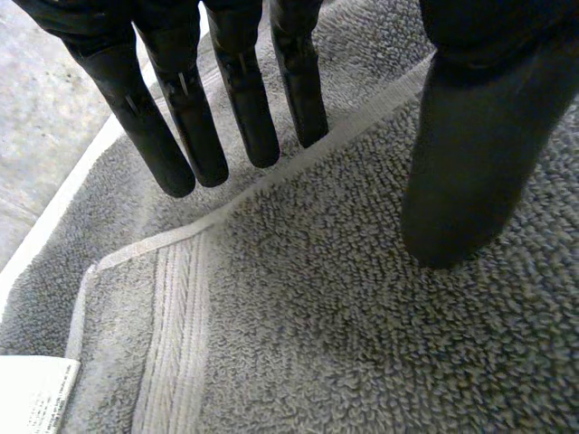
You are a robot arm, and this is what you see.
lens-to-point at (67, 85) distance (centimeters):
53.7
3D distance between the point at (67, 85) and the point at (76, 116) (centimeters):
4.7
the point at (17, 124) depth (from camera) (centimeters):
48.6
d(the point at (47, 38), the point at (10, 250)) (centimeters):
31.4
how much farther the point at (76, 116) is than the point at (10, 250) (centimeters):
7.4
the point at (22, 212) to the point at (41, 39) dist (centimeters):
25.6
